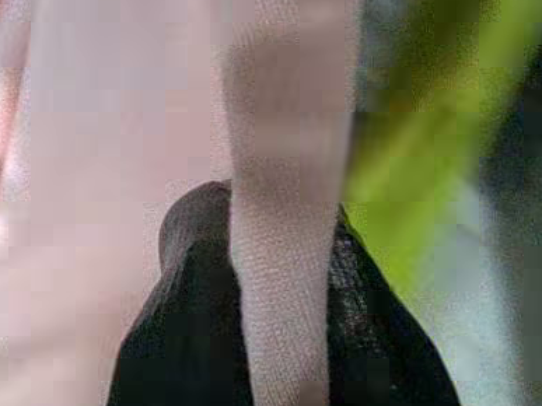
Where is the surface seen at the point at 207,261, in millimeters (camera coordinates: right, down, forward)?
(-7, 6, 63)

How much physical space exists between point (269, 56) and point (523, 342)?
953 mm

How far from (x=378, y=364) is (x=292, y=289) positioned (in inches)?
0.44

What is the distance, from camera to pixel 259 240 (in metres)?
0.062

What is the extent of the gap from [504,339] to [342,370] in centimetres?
93.3

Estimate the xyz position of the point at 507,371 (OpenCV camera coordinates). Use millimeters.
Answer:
(348, 249, 899)

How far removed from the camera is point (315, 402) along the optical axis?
0.191ft

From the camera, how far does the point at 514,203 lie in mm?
975

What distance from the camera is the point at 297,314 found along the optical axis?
0.060m

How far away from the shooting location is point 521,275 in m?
0.934

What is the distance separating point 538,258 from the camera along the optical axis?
943 millimetres

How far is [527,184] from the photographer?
0.990m

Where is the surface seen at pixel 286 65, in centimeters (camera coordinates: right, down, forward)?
(0.2, -1.5, 6.3)

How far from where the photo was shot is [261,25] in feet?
0.208

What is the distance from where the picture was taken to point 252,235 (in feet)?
0.205
